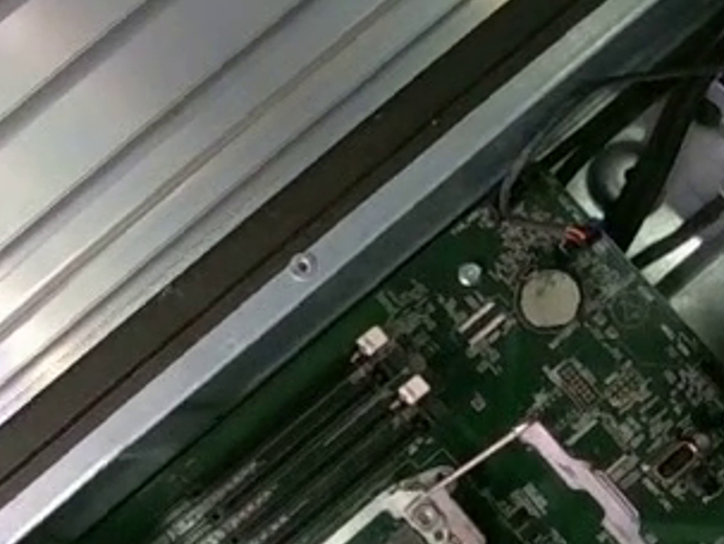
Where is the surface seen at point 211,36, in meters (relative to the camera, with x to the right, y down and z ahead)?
(-0.058, -0.091, 0.368)

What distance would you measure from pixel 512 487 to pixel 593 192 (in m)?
0.11

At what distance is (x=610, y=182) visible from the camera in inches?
13.42

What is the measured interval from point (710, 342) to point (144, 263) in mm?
208

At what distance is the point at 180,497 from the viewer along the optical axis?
31.8 cm

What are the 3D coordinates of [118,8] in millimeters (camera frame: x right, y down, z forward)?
(-95, -103, 371)

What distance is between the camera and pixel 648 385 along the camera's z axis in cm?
31.5

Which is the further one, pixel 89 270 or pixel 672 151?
pixel 89 270

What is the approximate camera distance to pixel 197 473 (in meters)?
0.32

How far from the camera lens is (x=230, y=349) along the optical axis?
175 millimetres

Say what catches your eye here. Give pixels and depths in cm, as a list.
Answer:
- cpu cover [610,509]: 26.0 cm

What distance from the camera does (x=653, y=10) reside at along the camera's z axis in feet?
0.60

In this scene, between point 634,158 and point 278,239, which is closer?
point 278,239

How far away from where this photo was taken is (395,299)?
32.3cm

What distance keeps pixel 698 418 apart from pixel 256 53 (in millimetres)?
209

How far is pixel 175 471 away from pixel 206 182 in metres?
0.11

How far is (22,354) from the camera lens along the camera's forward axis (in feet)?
1.18
